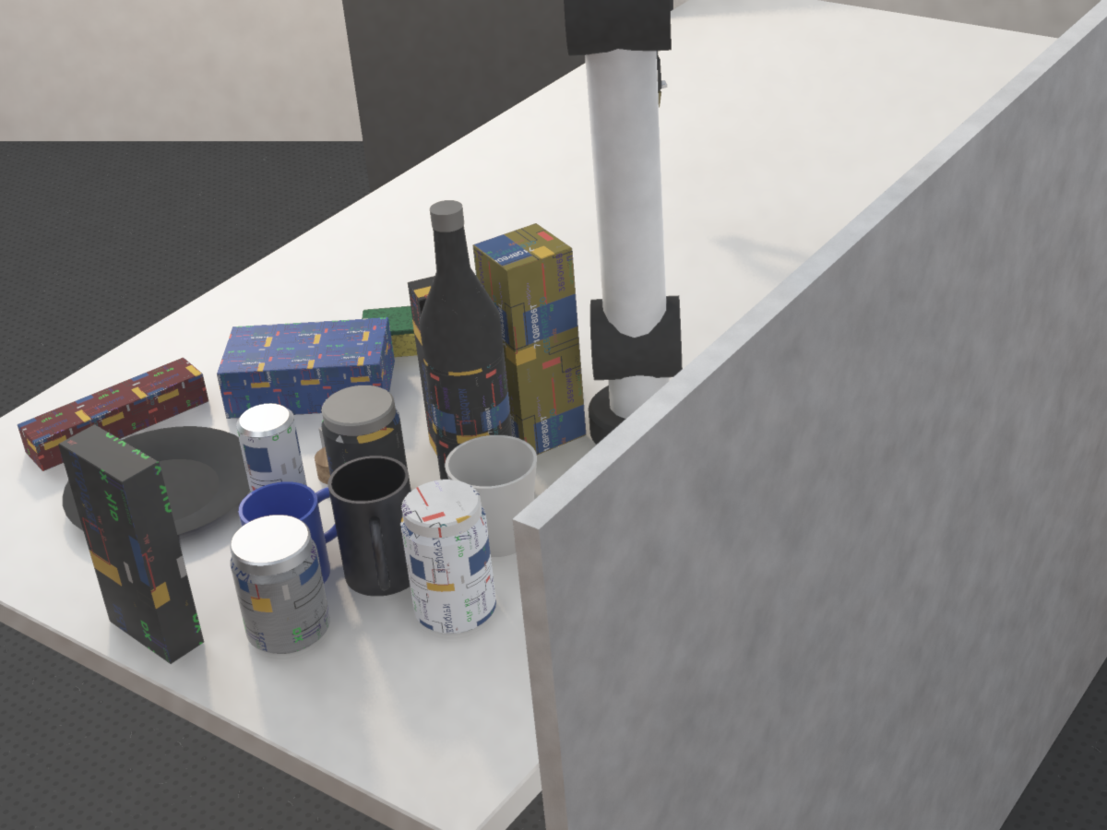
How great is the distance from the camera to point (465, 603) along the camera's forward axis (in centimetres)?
142.8

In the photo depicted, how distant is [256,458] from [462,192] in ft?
2.541

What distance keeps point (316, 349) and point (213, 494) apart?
21.0cm

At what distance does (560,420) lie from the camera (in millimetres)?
1665

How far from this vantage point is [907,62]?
2.454 m

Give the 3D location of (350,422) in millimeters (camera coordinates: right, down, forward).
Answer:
(-191, 7, 1546)

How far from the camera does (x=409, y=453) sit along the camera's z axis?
169.0 centimetres

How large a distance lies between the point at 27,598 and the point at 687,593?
0.685 metres

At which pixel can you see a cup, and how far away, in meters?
(495, 469), 1.560 meters

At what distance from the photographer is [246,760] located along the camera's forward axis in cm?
239.2

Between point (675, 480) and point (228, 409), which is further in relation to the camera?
point (228, 409)

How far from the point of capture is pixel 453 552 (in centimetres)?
139.5

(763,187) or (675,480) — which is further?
(763,187)

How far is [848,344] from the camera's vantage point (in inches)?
51.39

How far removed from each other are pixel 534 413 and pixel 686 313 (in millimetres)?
319

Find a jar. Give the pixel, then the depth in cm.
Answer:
(448, 556), 139.6 cm

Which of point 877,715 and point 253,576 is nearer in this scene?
point 253,576

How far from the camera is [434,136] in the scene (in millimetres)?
3042

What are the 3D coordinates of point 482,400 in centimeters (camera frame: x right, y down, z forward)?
(-6.6, -1.3, 155.1)
